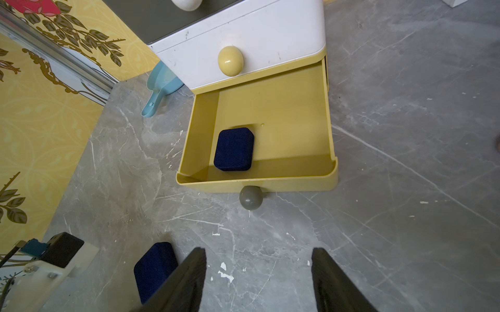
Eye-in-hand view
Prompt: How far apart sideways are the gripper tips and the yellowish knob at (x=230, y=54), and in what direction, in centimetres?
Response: 2.8 cm left or so.

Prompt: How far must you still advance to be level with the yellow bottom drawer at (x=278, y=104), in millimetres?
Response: 219 mm or so.

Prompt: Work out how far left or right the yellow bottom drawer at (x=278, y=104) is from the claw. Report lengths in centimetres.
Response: Roughly 3.5 cm right for the yellow bottom drawer at (x=278, y=104).

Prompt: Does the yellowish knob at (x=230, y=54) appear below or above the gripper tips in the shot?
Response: The yellowish knob at (x=230, y=54) appears above the gripper tips in the shot.

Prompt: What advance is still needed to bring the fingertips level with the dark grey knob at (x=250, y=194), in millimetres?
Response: The dark grey knob at (x=250, y=194) is 99 mm ahead.

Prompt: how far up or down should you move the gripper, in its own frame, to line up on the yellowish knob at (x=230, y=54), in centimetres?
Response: The up/down offset of the yellowish knob at (x=230, y=54) from the tool axis, in the gripper frame, is 9.5 cm up.

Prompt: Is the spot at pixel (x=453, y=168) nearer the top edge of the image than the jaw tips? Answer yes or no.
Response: Yes.

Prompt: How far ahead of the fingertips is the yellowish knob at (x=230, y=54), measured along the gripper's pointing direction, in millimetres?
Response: 146 mm in the pointing direction.

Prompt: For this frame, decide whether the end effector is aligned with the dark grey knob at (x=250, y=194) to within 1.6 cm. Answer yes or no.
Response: No.

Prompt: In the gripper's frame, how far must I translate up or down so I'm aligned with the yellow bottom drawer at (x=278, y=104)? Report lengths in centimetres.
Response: The TCP, moving up or down in the end effector's frame to center on the yellow bottom drawer at (x=278, y=104), needs to go 3.3 cm up.

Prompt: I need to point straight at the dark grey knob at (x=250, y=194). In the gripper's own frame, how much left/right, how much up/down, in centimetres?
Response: The in-plane displacement from the gripper axis to the dark grey knob at (x=250, y=194) amounts to 0.6 cm left and 3.7 cm down.

